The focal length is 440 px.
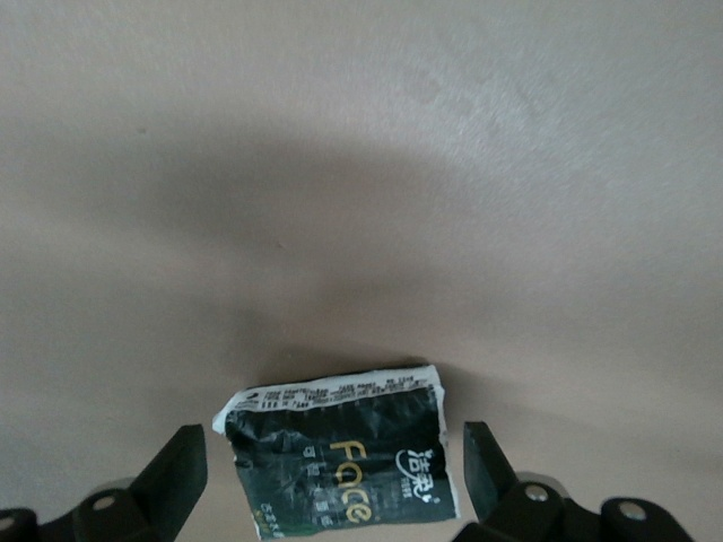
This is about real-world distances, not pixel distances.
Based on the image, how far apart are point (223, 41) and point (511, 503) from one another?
154mm

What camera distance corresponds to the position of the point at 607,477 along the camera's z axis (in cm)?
17.1

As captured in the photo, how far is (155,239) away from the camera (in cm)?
15.4

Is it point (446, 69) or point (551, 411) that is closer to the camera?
point (446, 69)

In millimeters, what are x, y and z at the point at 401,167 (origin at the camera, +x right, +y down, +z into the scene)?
(12, -35, 144)

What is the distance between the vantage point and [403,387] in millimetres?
146

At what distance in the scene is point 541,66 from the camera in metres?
0.135

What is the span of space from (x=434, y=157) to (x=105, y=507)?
0.132m

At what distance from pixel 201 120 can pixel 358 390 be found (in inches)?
4.12

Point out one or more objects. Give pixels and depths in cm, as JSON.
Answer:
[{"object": "black printed packet", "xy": [340, 463], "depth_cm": 14.1}]

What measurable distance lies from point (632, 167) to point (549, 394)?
0.278ft

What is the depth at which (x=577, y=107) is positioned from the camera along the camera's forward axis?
13.7cm

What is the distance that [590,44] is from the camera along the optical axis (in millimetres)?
133

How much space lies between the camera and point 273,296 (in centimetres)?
15.8

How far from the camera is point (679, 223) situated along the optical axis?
0.145 metres

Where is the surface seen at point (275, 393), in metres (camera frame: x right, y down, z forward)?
(-0.032, 0.043, 0.156)

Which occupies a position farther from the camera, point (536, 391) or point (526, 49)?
point (536, 391)

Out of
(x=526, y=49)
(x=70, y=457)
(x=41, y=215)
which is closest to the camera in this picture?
(x=526, y=49)
